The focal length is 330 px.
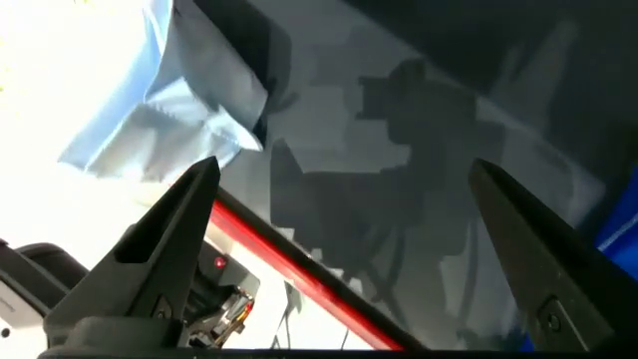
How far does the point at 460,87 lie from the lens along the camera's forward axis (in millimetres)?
195

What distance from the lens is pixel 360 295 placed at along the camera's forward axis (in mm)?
192

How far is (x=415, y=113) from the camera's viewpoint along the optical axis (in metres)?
0.20

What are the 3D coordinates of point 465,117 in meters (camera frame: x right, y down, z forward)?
(0.086, -0.037, 0.194)

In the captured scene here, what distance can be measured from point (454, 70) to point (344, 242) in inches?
4.80

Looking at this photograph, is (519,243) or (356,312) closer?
(519,243)

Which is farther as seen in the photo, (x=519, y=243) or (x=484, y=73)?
(x=484, y=73)

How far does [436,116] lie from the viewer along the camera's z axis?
19.5cm

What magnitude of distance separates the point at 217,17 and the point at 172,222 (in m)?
0.17

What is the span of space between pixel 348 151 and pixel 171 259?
13.1cm

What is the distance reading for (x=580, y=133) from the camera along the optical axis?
189mm

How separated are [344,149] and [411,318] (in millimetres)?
105

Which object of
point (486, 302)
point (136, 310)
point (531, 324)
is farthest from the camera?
point (486, 302)

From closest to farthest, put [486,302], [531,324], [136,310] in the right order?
[136,310] → [531,324] → [486,302]

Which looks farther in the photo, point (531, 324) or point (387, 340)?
point (387, 340)

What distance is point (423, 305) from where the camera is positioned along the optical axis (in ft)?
0.62

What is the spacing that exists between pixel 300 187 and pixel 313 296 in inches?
2.55

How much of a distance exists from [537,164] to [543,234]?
4.89 inches

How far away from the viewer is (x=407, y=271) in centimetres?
19.0

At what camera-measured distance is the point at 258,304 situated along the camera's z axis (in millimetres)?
863

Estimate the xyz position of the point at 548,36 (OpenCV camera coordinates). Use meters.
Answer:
(0.136, -0.085, 0.194)

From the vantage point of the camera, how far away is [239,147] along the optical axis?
0.20m

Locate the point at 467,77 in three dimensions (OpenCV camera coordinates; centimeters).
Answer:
(8.8, -6.1, 19.6)
